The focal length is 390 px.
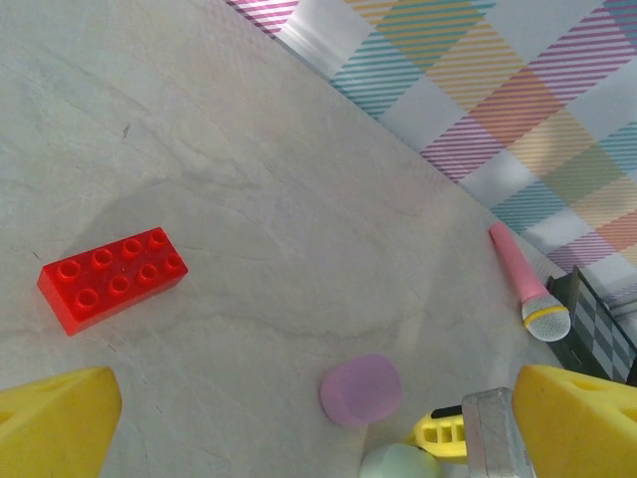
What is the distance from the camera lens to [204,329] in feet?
0.76

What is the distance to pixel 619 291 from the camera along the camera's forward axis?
31.71 inches

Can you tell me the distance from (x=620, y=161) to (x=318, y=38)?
478mm

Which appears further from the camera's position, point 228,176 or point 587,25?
point 587,25

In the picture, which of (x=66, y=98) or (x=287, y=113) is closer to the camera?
(x=66, y=98)

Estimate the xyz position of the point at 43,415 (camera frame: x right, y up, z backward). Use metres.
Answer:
(-0.047, -0.030, -0.067)

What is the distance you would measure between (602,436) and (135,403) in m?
0.19

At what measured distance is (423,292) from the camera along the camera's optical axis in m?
0.40

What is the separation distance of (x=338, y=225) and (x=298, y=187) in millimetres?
51

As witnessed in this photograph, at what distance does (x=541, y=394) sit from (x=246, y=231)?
0.768 feet

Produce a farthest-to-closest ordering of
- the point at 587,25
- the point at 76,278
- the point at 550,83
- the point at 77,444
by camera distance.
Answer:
the point at 550,83, the point at 587,25, the point at 76,278, the point at 77,444

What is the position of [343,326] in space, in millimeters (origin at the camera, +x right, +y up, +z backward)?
(24, -67, -304)

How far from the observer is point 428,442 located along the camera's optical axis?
0.25m

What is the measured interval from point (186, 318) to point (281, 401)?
0.08 meters

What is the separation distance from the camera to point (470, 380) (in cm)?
37.1

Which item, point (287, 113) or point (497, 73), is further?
point (497, 73)

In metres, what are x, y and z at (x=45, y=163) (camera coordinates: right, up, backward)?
(-0.153, 0.044, -0.221)

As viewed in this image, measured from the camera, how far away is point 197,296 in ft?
0.79

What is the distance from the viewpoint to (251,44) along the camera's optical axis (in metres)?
0.43

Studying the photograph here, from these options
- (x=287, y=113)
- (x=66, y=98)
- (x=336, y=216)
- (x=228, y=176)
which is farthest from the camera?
(x=287, y=113)

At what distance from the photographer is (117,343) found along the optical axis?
19.9cm

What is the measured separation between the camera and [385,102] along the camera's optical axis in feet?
1.75

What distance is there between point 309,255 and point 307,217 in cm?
3.9
